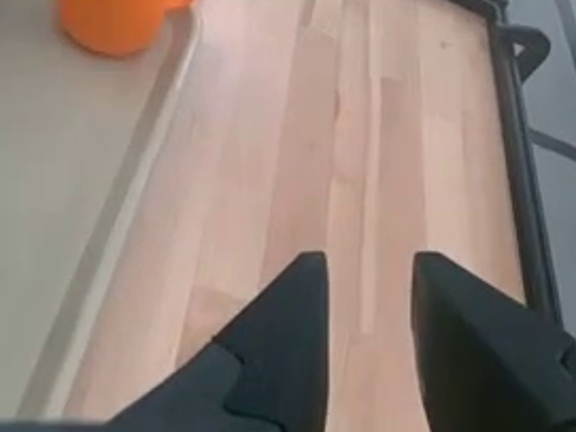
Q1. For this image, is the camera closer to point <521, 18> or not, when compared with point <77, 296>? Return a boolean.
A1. False

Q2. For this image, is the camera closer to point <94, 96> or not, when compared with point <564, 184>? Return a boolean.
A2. True

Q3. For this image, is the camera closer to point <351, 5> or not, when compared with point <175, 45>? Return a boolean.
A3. False

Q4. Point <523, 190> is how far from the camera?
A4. About 66.3 centimetres.

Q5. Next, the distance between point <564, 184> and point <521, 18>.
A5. About 82.2 centimetres.

